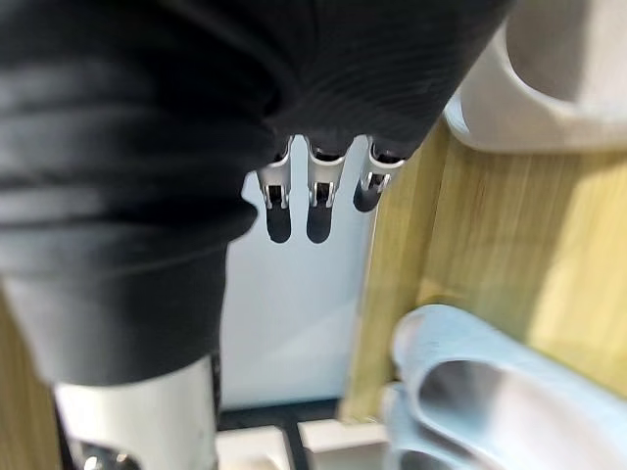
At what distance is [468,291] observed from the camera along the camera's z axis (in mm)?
271

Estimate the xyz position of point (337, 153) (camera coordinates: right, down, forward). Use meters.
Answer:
(0.012, -0.033, 0.106)

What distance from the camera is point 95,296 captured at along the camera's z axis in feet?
0.153

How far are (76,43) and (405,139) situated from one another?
0.071 metres

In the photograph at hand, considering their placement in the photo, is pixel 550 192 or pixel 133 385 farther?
pixel 550 192

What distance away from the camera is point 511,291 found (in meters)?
0.230

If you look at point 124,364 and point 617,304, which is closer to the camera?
point 124,364

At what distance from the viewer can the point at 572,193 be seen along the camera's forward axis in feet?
0.630

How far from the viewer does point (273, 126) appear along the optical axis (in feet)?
0.200

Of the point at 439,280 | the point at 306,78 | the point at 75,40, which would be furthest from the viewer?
the point at 439,280

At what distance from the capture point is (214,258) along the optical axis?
0.056 metres

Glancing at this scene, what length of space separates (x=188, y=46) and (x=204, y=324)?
4.7 cm

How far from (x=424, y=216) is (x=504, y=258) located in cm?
10.5

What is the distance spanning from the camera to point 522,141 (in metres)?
0.200

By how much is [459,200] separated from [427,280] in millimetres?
94

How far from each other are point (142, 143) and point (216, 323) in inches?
1.51

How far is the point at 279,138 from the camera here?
0.219 ft

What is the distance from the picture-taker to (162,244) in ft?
0.151

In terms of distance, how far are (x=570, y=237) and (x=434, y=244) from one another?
133 millimetres

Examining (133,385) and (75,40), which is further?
(133,385)

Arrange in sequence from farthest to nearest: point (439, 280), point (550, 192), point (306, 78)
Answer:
point (439, 280) → point (550, 192) → point (306, 78)

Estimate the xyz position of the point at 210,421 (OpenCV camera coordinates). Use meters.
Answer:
(-0.022, 0.041, 0.068)

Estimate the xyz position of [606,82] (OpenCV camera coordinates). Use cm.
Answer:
(16.3, -8.8, 15.4)
